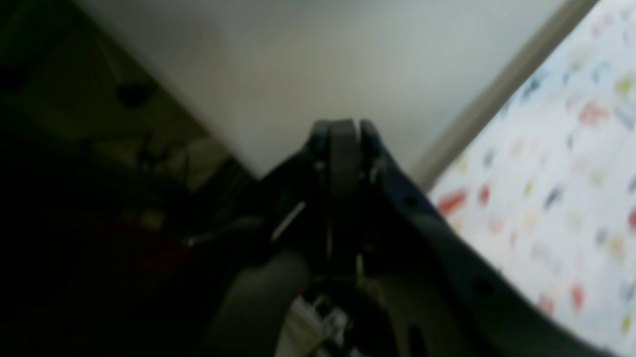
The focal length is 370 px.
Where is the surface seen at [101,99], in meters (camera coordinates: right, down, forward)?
(-0.641, -0.235, 1.131)

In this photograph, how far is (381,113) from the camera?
0.806ft

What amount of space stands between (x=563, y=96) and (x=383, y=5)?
0.14 m

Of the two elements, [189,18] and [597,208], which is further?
[189,18]

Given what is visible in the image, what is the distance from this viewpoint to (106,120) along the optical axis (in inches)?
43.82

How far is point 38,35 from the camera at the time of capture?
1.20 metres

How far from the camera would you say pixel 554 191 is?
22.2 centimetres

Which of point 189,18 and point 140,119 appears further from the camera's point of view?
point 140,119

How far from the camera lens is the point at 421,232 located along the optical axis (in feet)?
0.25

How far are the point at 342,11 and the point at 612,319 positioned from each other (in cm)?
26.2

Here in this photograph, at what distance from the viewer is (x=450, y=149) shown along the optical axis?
235mm

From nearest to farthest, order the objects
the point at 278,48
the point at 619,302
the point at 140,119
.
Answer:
the point at 619,302
the point at 278,48
the point at 140,119

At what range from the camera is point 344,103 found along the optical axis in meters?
0.25

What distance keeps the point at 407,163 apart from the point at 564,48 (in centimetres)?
13.8

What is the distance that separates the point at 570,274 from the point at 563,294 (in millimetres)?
13

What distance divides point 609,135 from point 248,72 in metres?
0.24

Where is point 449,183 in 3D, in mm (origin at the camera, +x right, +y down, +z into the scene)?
(81, 3, 224)

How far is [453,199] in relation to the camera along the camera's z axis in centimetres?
22.3

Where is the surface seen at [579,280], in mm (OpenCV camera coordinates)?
(155, 61, 211)

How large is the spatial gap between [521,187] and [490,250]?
4.5 cm

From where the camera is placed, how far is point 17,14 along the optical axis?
121.5cm

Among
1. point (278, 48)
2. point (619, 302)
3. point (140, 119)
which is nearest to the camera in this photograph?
point (619, 302)
